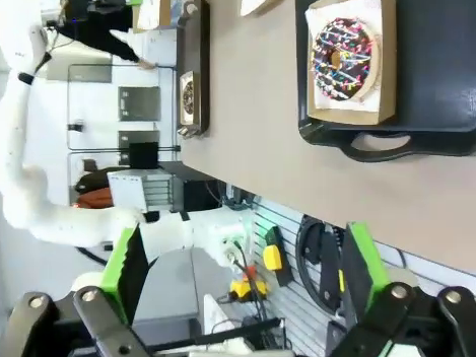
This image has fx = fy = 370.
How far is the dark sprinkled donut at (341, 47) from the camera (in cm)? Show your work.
True size ≈ 9.1 cm
Edges: (342, 18), (342, 99)
Size in pixels = 99 - 18 = 81 px
Distance = focal length * true size / size in pixels = 370 * 9.1 / 81 = 41.6 cm
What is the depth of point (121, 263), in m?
0.110
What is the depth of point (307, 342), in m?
0.778
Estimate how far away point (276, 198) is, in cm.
62.5
